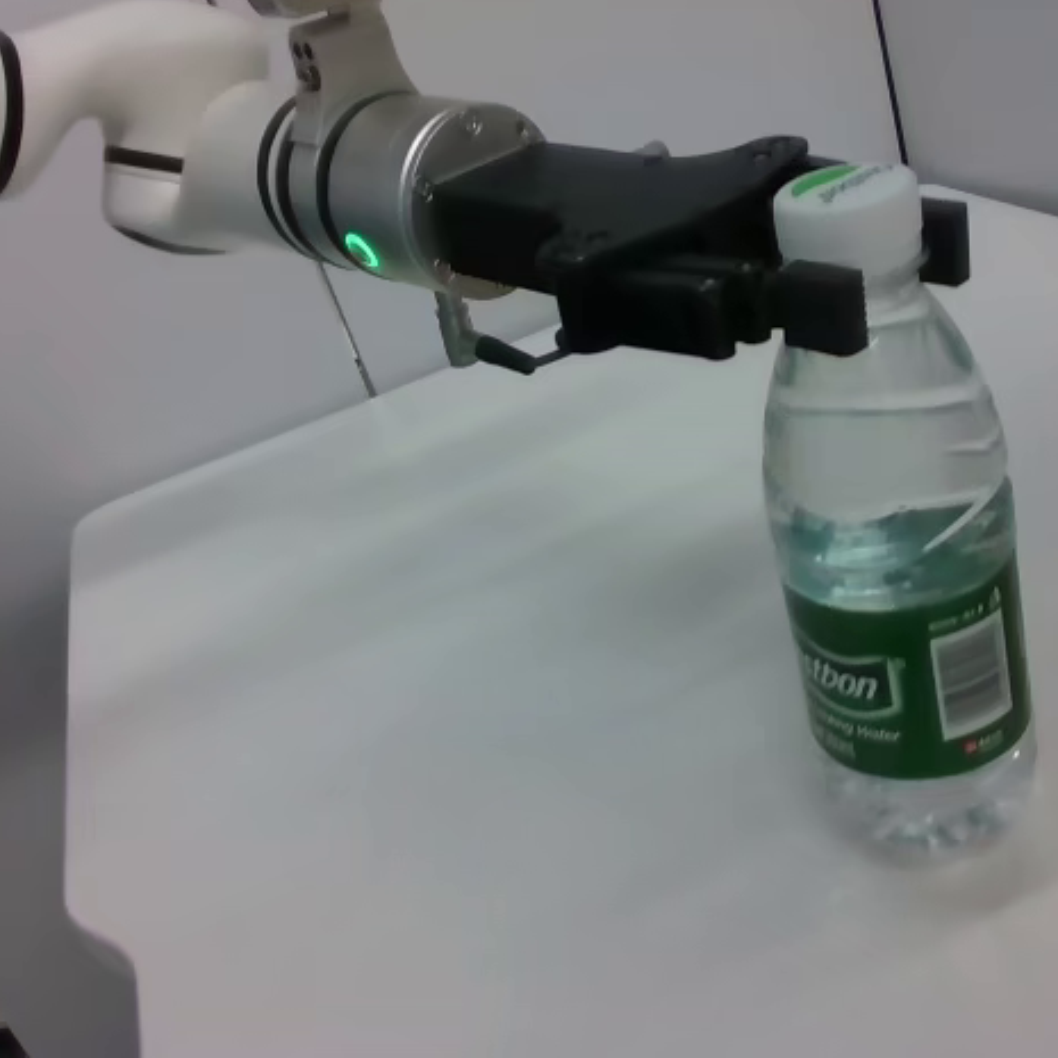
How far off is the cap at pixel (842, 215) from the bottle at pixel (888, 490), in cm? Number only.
6.9
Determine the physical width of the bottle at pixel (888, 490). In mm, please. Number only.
61
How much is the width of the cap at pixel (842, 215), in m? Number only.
0.033
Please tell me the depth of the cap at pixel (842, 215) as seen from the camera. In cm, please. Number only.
31.1
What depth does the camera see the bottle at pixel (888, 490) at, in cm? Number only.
33.9
